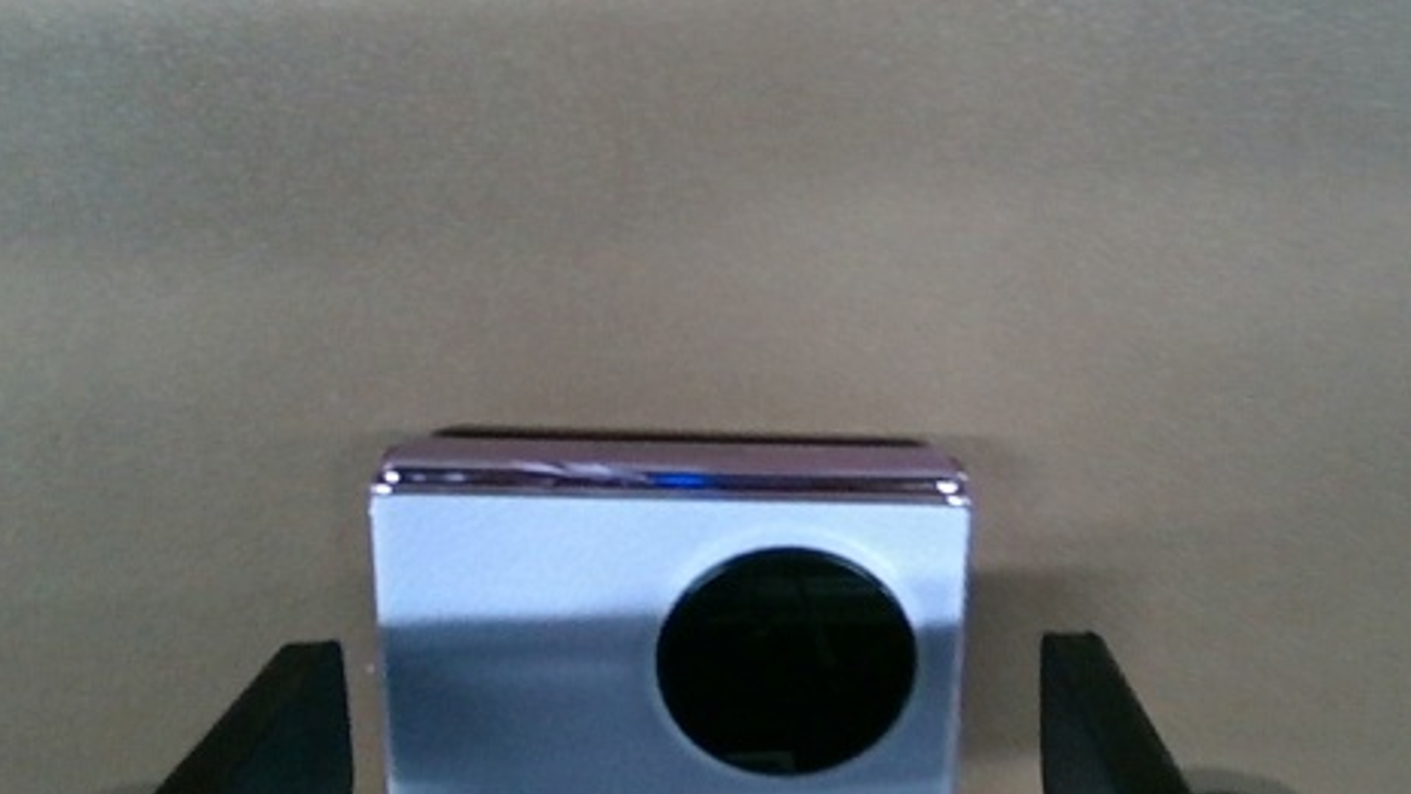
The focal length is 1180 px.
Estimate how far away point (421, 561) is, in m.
0.139
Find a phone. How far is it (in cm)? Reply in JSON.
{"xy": [670, 667], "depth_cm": 14.2}
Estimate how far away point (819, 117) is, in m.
0.145
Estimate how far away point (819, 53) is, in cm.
14.3
